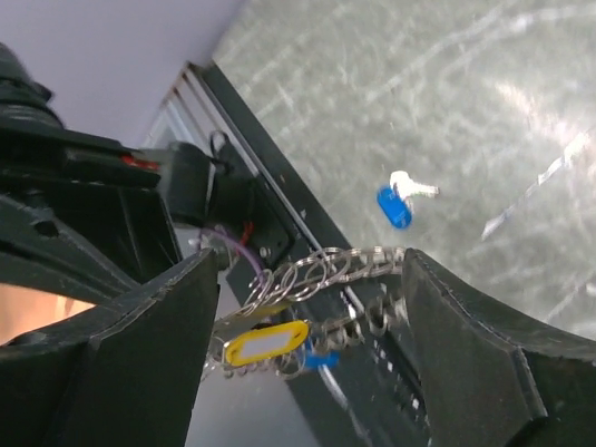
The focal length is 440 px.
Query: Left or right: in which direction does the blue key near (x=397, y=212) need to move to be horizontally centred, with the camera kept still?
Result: left
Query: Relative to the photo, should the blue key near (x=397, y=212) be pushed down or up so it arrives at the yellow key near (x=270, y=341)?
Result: down
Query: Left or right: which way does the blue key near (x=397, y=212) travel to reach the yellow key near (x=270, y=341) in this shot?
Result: left
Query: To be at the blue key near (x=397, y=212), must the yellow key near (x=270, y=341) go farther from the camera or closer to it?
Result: farther
